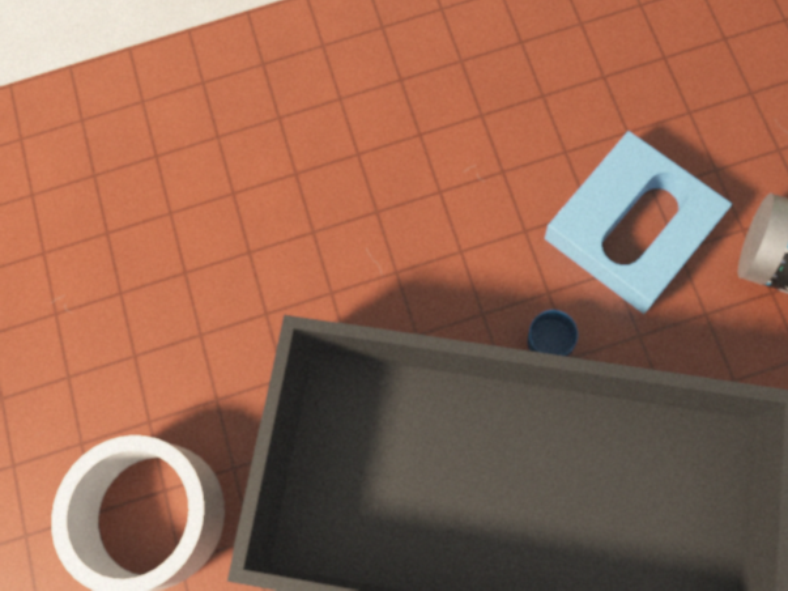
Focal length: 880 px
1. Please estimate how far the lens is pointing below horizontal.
74°
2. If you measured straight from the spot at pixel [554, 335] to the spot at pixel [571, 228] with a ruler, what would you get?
7cm
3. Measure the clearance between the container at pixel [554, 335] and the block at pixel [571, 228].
4cm
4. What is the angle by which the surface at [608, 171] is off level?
0°
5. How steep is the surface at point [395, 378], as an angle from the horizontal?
0°
